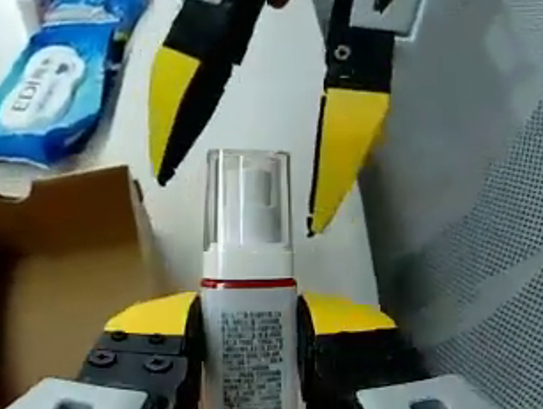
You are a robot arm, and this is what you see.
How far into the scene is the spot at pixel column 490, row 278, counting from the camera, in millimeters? The depth of the spot at pixel column 490, row 278 is 216 millimetres.
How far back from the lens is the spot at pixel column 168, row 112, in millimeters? In camera coordinates, the spot at pixel column 168, row 112 has a depth of 127 millimetres.
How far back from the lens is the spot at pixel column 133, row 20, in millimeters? From where the picture was taken, the spot at pixel column 133, row 20 is about 383 millimetres away.
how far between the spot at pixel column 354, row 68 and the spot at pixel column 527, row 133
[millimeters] The distance of the spot at pixel column 354, row 68 from the spot at pixel column 527, row 133 is about 171 millimetres.
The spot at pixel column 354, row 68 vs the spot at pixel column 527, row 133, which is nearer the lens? In this photo, of the spot at pixel column 354, row 68 and the spot at pixel column 527, row 133, the one closer to the camera is the spot at pixel column 354, row 68.
